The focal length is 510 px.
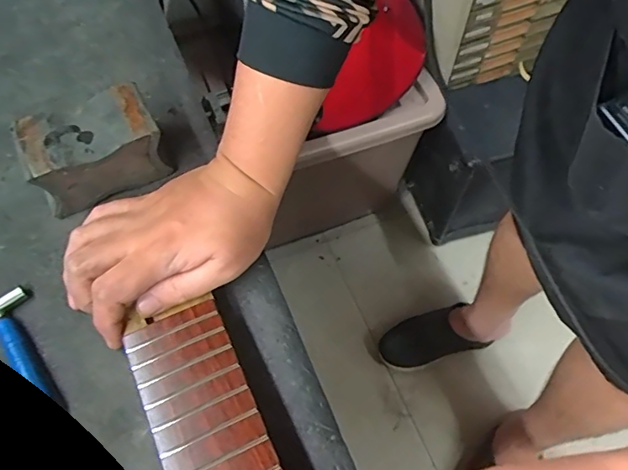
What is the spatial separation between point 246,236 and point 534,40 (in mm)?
927

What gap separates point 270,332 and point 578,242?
1.090ft

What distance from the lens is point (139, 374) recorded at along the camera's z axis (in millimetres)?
325

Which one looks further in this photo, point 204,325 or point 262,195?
point 262,195

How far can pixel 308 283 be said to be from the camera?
4.038 feet

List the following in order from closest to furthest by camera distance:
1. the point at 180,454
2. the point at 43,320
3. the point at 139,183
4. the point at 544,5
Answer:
the point at 180,454 < the point at 43,320 < the point at 139,183 < the point at 544,5

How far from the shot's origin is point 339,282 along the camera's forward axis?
48.75 inches

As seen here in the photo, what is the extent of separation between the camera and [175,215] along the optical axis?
0.359 meters

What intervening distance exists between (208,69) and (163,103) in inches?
25.36

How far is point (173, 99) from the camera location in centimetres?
48.1

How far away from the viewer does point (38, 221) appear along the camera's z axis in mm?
414

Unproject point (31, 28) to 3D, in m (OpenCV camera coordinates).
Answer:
(-0.310, -0.226, 0.542)

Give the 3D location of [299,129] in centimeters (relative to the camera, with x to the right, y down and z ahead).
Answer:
(-1.0, -7.6, 36.4)

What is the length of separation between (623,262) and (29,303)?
20.63 inches

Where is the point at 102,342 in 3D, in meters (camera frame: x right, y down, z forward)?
(-0.155, 0.079, 0.362)

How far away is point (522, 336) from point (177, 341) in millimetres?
941

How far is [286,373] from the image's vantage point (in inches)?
13.97

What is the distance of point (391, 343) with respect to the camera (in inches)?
42.56

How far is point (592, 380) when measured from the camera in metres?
0.719

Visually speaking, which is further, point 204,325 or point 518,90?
point 518,90

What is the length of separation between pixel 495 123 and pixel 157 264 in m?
0.874

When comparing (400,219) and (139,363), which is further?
(400,219)

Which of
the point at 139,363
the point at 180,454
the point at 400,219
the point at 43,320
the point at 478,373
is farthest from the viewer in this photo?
the point at 400,219
